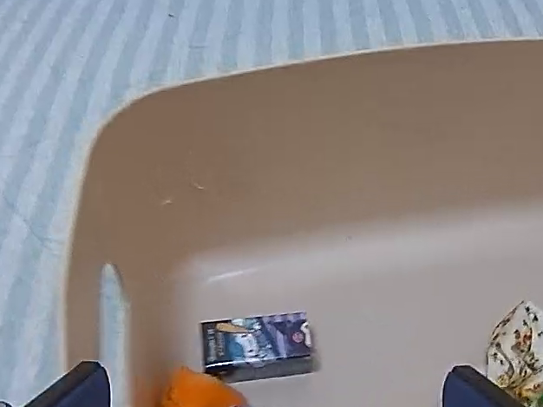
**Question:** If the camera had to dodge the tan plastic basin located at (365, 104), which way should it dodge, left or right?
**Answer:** Left.

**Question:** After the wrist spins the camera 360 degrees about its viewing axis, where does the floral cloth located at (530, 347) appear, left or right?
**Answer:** Right.

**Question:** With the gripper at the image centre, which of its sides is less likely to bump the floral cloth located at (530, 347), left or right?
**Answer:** Left.

